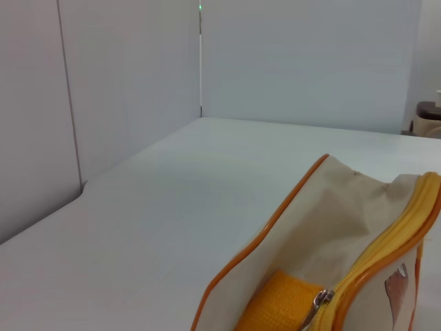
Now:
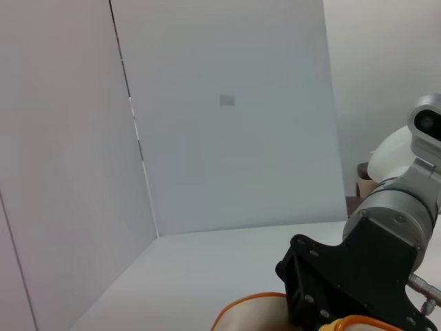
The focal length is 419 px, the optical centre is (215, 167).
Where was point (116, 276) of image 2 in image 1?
[157, 140]
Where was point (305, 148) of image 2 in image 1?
[375, 49]
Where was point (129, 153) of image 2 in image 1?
[188, 22]
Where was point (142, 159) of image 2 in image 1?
[199, 33]
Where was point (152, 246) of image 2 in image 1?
[194, 123]
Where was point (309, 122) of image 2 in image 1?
[388, 19]
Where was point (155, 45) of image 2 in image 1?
out of view
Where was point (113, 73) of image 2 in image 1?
out of view
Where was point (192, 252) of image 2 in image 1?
[233, 134]
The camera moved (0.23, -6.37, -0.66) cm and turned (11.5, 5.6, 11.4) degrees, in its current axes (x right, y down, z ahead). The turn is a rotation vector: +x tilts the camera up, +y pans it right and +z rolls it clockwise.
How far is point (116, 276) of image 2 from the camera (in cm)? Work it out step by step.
Same point in image 1: (157, 140)
Lens distortion: small
Without the rotation = (157, 140) rotated by (-11.5, -5.6, -11.4) degrees = (118, 241)
Shift in y = 241 - 276 = -35 px
Pixels from centre = 241 - 167 = 74 px
Depth = (focal length × move down - pixels from centre × move ahead) / shift = (419 × (-6.37) - 74 × (-0.66)) / (-35) = (-2669.03 - (-48.84)) / (-35) = -2620.19 / (-35) = 74.9 cm
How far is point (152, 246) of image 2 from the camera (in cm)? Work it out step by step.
Same point in image 1: (194, 123)
Lens distortion: small
Without the rotation = (194, 123) rotated by (-11.5, -5.6, -11.4) degrees = (153, 216)
Shift in y = 216 - 246 = -30 px
Pixels from centre = 216 - 167 = 49 px
Depth = (focal length × move down - pixels from centre × move ahead) / shift = (419 × (-6.37) - 49 × (-0.66)) / (-30) = (-2669.03 - (-32.34)) / (-30) = -2636.69 / (-30) = 87.9 cm
